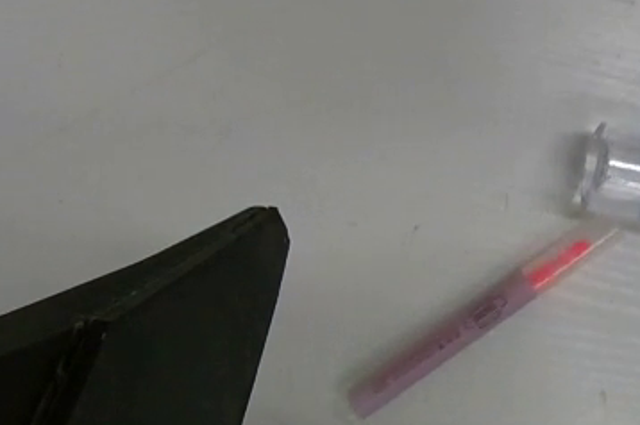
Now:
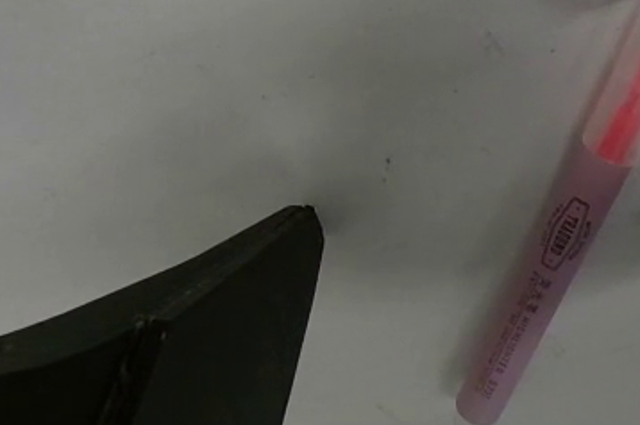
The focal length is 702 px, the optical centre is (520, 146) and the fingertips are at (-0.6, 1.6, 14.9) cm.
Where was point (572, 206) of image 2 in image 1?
[497, 299]
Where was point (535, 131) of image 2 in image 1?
[501, 252]
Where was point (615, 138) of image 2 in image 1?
[540, 275]
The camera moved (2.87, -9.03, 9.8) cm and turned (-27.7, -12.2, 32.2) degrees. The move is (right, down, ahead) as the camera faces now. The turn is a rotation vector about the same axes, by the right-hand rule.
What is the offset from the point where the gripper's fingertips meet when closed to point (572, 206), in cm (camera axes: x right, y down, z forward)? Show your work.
In image 1: (497, 299)
Lens distortion: small
With the camera's turn undone = (497, 299) rotated by (27.7, 12.2, -32.2) degrees = (635, -86)
Shift in y = -86 − 206 = -292 px
Pixels from centre = -86 − 146 = -232 px
Depth = (focal length × move down − pixels from centre × move ahead) / shift = (702 × (-9.03) − (-232) × 9.8) / (-292) = (-6339.06 − (-2273.6)) / (-292) = -4065.46 / (-292) = 13.9 cm
Right of the camera = (x − centre x) × depth / focal length = (572 − 520) × 13.9 / 702 = 1.0 cm
Down from the camera = (y − centre y) × depth / focal length = (206 − 146) × 13.9 / 702 = 1.2 cm
Offset = (right, down, depth) − fingertips = (1.0, 1.2, 13.9) − (-0.6, 1.6, 14.9) = (1.6, -0.4, -1.0) cm
If I closed now, would that point be between the fingertips? maybe
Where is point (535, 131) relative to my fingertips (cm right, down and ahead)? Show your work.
In image 1: (501, 252)
Lens distortion: small
With the camera's turn undone = (501, 252) rotated by (27.7, 12.2, -32.2) degrees = (614, -132)
Shift in y = -132 − 131 = -263 px
Pixels from centre = -132 − 146 = -278 px
Depth = (focal length × move down − pixels from centre × move ahead) / shift = (702 × (-9.03) − (-278) × 9.8) / (-263) = (-6339.06 − (-2724.4)) / (-263) = -3614.66 / (-263) = 13.7 cm
Right of the camera = (x − centre x) × depth / focal length = (535 − 520) × 13.7 / 702 = 0.3 cm
Down from the camera = (y − centre y) × depth / focal length = (131 − 146) × 13.7 / 702 = -0.3 cm
Offset = (right, down, depth) − fingertips = (0.3, -0.3, 13.7) − (-0.6, 1.6, 14.9) = (0.9, -1.9, -1.2) cm
If I closed now, would that point be between the fingertips? no
